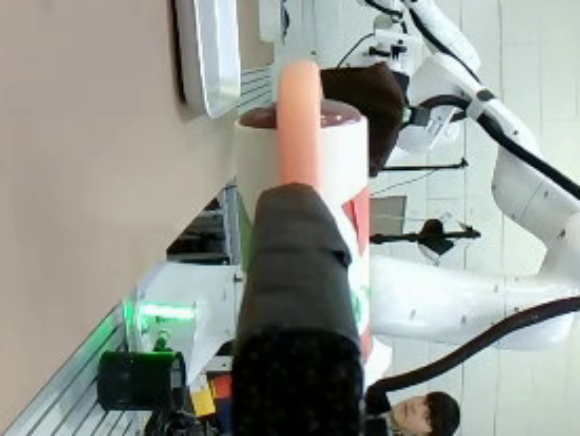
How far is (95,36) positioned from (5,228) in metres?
0.219

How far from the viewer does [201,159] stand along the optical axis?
96.1 cm

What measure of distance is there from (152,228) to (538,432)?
4.074m

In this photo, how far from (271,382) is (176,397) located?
95.0cm

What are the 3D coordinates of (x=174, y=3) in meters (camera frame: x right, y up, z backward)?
(-0.126, 0.239, -0.819)

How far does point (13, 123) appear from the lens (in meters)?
0.427

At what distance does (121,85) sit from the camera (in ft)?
2.082

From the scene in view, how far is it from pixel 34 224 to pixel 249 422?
0.389m

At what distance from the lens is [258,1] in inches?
109.30

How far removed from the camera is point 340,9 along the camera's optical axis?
3888mm

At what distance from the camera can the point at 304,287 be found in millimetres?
115

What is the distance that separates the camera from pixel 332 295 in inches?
4.48

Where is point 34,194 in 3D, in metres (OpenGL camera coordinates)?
(-0.158, 0.015, -0.458)

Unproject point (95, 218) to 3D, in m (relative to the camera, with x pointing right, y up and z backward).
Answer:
(-0.148, 0.000, -0.571)

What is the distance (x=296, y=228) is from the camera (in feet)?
0.461

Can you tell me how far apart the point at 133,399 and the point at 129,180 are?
0.414 metres

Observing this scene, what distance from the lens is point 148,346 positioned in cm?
106.0
